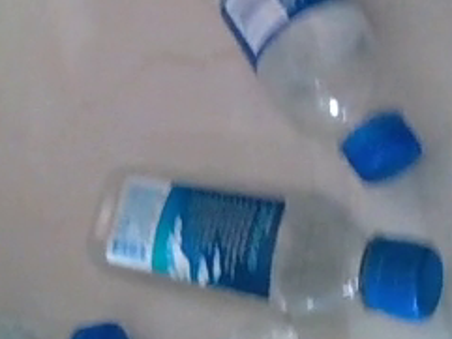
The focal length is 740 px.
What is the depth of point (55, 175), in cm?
44.7
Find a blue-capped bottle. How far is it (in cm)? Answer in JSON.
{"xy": [306, 38], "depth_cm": 32.2}
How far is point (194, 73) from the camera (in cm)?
41.9
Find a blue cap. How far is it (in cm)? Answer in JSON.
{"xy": [402, 274], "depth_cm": 27.1}
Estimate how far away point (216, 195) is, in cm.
31.8
